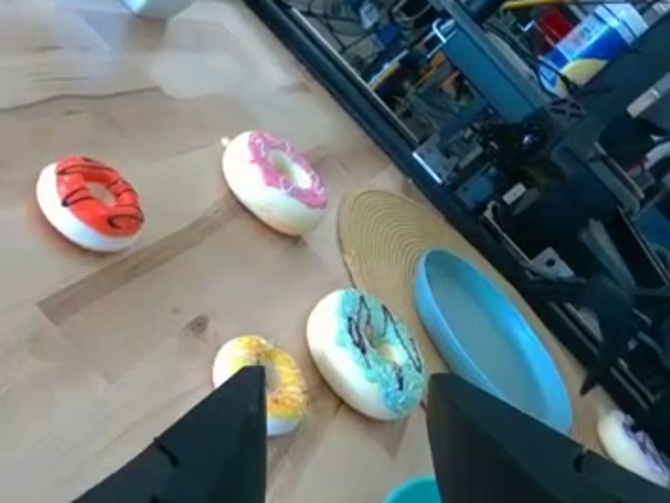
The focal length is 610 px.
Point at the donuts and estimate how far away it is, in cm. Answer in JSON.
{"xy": [345, 389], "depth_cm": 33.4}
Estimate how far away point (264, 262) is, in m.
0.378
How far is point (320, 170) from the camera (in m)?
0.563
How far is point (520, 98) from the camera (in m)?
1.245
